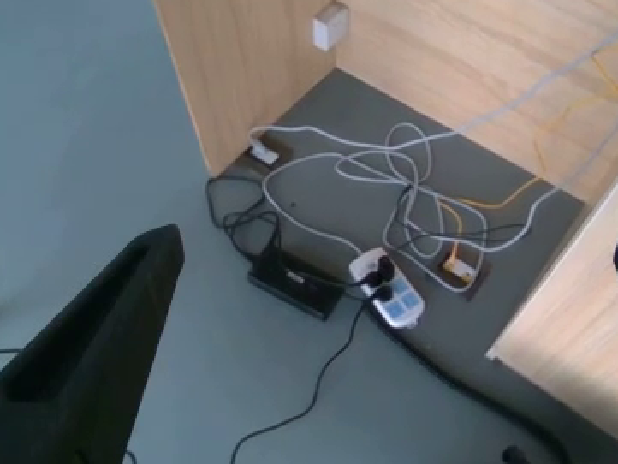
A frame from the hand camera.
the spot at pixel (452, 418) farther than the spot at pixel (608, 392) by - 0.14m.
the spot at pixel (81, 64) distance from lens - 1.42m.
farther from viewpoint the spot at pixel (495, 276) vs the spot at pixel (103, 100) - The spot at pixel (103, 100).
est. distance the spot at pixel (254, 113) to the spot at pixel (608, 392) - 0.87m.
